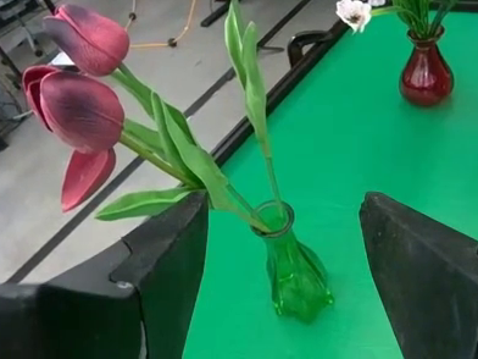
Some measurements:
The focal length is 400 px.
If the green vase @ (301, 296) were moved to the opposite side of the gripper, would it then be to the left of the gripper from the camera's view?

Yes.

Leave the rightmost of the two items and take the other. Which one gets taken, the green vase or the red tulip @ (93, 39)?

The red tulip.

If I tell someone to run a cable straight from the camera to one object, which needs more cable, the green vase or the maroon tulip @ (73, 103)?

The green vase.

After rotating the image 180 degrees, would the maroon tulip @ (73, 103) be shown lower than the red tulip @ (93, 39)?

No.

